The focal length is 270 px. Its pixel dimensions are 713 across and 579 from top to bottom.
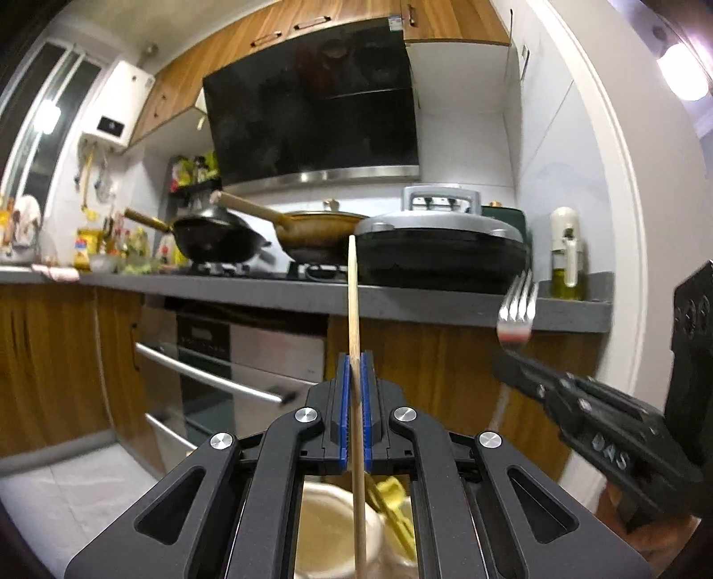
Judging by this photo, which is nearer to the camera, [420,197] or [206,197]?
[420,197]

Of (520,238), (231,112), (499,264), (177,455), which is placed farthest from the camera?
(231,112)

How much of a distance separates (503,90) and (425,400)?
1.047 meters

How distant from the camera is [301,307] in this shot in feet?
1.331

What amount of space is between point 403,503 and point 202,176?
1451 millimetres

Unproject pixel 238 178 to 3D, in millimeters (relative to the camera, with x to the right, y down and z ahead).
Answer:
(-537, -523, 1081)

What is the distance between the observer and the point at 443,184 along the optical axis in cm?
90.6

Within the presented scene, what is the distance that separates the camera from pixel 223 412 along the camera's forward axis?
0.498 metres

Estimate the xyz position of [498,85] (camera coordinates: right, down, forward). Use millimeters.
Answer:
(508, -747, 672)

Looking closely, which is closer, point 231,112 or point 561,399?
point 561,399

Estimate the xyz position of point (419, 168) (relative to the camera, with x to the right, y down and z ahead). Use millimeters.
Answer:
(218, -440, 872)

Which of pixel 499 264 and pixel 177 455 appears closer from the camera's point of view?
pixel 499 264

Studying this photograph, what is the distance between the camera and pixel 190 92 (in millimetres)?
841

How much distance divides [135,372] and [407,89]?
1260mm

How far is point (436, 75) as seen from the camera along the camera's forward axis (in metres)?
0.714

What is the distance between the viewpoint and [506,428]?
33.6cm

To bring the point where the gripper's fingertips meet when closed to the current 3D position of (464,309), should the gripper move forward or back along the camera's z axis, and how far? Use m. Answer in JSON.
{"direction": "forward", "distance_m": 0.207}

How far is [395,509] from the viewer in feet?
0.525

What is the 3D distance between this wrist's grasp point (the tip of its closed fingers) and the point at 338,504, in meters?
0.105

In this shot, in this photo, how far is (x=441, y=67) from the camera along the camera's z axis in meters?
0.662

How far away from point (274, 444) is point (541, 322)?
0.358 metres

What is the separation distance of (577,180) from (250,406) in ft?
2.504

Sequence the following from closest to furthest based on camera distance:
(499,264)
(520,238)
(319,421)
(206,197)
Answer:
(319,421) < (499,264) < (520,238) < (206,197)

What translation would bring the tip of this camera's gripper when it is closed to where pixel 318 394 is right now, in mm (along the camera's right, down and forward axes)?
(-14, 1, -38)

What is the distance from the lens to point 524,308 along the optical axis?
0.149 metres

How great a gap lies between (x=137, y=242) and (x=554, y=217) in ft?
5.480

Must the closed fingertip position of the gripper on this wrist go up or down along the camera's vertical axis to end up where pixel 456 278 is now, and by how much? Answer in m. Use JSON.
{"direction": "up", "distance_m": 0.055}
